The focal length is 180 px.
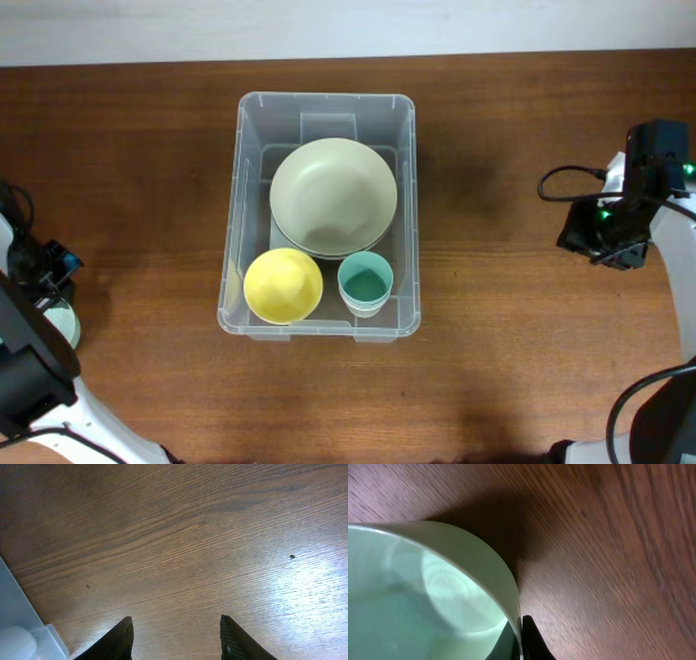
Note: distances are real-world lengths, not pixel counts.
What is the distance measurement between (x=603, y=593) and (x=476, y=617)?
0.090 metres

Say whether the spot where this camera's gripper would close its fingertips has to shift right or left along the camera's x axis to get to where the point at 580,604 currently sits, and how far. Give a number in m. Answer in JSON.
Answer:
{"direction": "right", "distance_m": 0.040}

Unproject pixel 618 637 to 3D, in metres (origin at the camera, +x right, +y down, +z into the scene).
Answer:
(0.072, 0.056, 0.130)

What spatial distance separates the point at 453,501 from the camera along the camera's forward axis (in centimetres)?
9.7

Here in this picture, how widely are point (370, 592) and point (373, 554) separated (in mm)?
26

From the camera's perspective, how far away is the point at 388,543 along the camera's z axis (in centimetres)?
10.6

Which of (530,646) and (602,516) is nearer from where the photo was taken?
(530,646)

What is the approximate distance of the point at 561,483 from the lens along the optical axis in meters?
0.086

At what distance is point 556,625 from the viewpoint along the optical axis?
132mm

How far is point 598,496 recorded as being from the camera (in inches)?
3.40

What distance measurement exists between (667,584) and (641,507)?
0.052 metres

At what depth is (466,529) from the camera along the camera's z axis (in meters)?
0.103

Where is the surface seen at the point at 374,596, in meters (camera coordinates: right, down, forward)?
(-0.096, 0.022, 0.114)

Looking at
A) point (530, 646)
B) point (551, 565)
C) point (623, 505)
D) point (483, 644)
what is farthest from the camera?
point (483, 644)

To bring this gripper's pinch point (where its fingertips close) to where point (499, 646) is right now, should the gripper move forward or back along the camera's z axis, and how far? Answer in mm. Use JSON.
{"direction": "back", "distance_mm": 33}

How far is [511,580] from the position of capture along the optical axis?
107 mm

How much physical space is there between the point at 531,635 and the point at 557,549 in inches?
2.06

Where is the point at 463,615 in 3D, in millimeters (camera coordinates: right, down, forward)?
(-44, 39, 131)

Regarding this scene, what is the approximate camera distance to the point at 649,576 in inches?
4.08

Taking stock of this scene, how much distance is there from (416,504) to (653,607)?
0.523ft

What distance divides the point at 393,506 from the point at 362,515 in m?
0.023

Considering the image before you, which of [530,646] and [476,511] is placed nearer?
[530,646]

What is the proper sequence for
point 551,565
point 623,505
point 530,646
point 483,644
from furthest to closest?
1. point 483,644
2. point 551,565
3. point 623,505
4. point 530,646

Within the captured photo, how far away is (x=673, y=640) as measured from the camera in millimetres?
125

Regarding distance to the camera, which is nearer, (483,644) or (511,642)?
(511,642)

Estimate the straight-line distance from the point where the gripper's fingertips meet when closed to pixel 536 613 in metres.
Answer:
0.036

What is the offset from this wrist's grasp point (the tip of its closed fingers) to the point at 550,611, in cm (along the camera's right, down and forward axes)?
(2.1, 0.1, 3.1)
